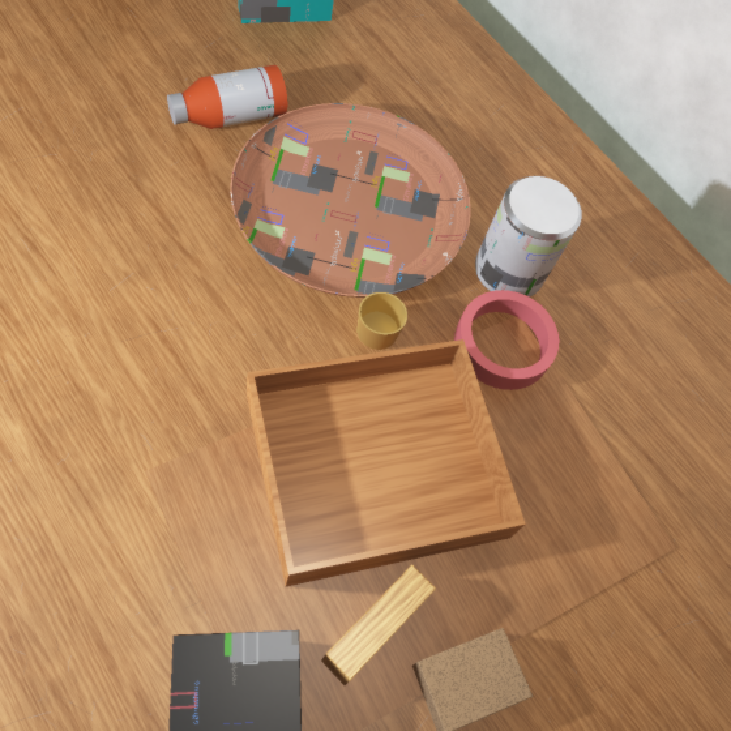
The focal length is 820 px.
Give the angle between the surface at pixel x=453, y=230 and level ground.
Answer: 29°
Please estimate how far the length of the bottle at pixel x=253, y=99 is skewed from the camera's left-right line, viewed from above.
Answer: 22°
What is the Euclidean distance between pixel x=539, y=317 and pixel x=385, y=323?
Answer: 5.9 inches
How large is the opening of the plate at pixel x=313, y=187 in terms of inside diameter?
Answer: 9.5 inches
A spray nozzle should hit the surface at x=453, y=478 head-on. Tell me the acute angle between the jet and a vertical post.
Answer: 0°
